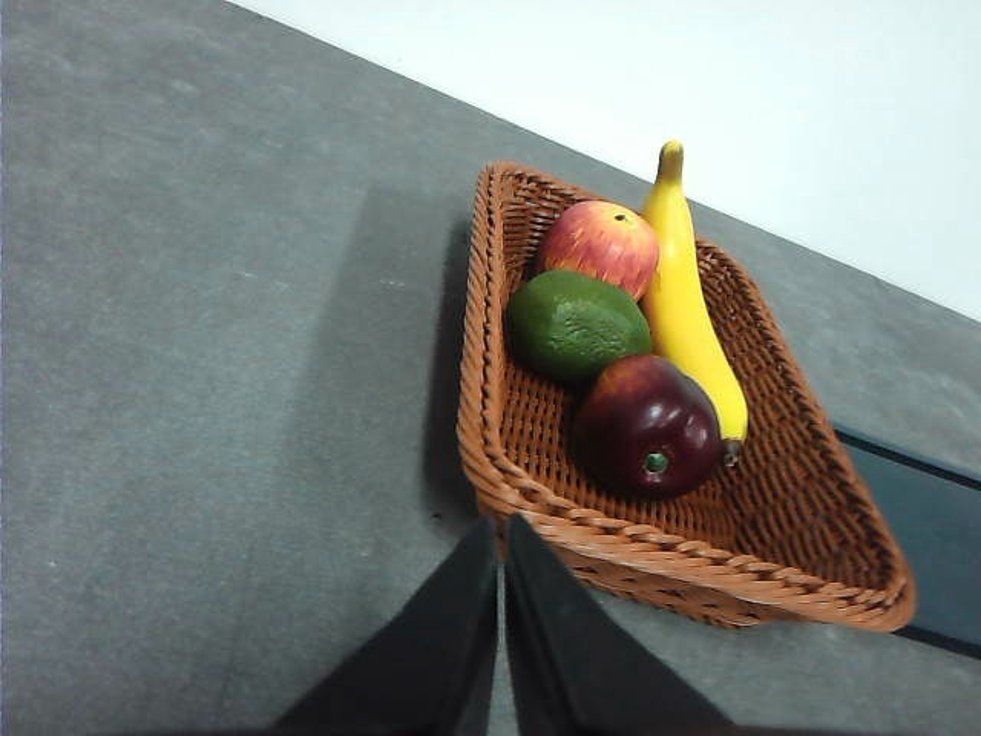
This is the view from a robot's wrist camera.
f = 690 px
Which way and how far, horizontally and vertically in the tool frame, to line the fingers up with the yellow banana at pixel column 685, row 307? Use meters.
right 0.107, then down 0.039
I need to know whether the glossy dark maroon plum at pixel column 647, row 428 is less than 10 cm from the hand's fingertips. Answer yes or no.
No
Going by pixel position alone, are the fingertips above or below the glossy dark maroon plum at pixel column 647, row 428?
Below
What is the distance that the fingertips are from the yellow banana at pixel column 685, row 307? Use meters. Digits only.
0.314
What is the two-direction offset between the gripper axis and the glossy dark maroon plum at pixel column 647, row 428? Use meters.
right 0.061, then down 0.056
